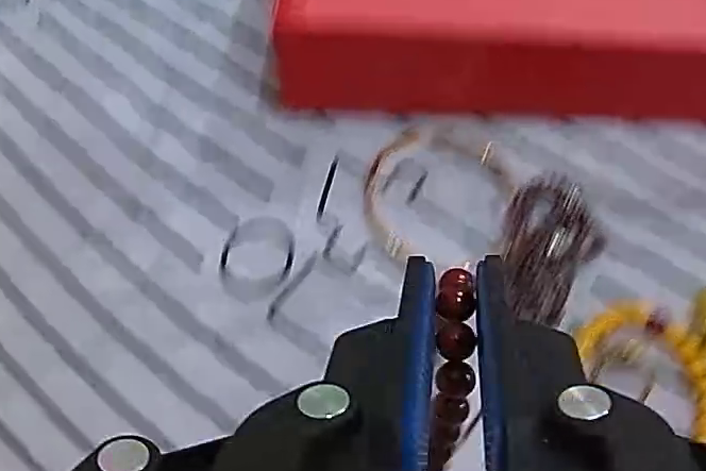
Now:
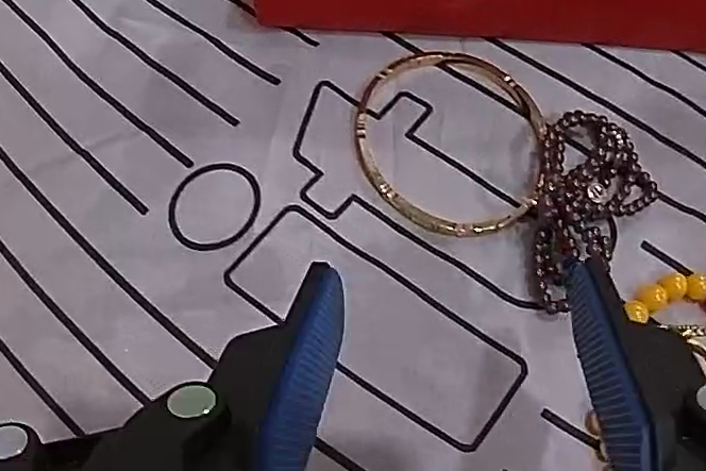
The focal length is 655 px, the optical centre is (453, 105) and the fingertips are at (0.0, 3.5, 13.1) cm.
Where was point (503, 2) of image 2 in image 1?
[486, 85]
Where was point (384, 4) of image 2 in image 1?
[387, 89]
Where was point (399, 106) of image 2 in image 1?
[403, 171]
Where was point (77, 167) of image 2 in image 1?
[140, 223]
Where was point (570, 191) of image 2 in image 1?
[536, 241]
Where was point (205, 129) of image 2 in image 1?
[247, 191]
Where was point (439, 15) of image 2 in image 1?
[434, 96]
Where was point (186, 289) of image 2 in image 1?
[239, 326]
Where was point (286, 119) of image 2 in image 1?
[311, 183]
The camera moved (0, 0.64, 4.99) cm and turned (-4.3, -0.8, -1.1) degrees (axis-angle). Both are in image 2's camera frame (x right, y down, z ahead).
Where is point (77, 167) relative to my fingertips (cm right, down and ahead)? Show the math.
In image 1: (140, 223)
Lens distortion: too large to triangulate
Depth ≈ 16.7 cm
Right of the camera ≈ -10.9 cm
Down from the camera ≈ 1.8 cm
Offset = (right, down, depth) − fingertips = (-10.9, 1.8, 16.7) − (0.0, 3.5, 13.1) = (-10.9, -1.7, 3.6) cm
Between the fingers? no
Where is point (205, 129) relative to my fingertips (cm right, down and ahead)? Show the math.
In image 1: (247, 191)
Lens distortion: small
Corrected for the turn = (247, 191) rotated by (4.3, 0.8, 1.1) degrees = (257, 137)
Disparity in x = 257 − 205 = 52 px
Pixels from centre = 257 − 453 = -196 px
Depth = (focal length × move right − pixels from centre × move ahead) / disparity = (655 × 0 − (-196) × 4.99) / 52 = (0 − (-978.04)) / 52 = 978.04 / 52 = 18.8 cm
Right of the camera ≈ -7.5 cm
Down from the camera ≈ 0.7 cm
Offset = (right, down, depth) − fingertips = (-7.5, 0.7, 18.8) − (0.0, 3.5, 13.1) = (-7.5, -2.8, 5.7) cm
Between the fingers? no
